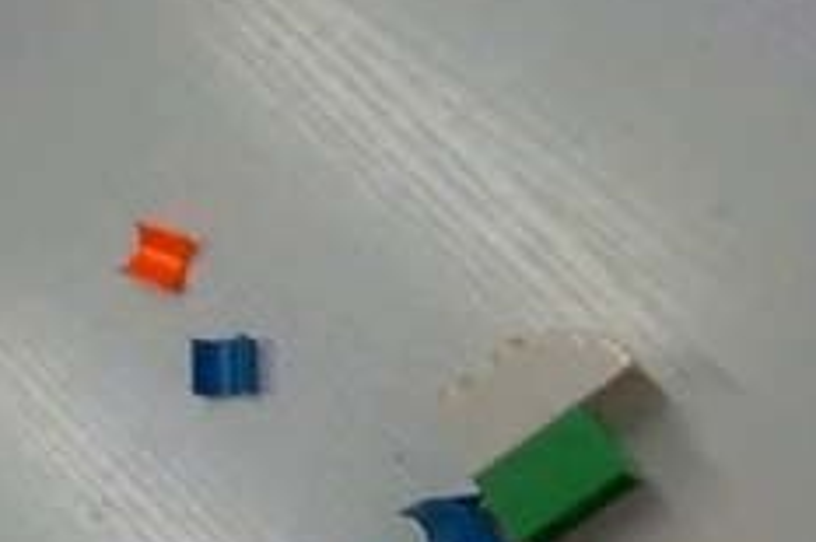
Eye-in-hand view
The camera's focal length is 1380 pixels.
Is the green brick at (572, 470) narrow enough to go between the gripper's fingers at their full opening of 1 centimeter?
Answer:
no
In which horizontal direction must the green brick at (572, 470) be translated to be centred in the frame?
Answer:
left
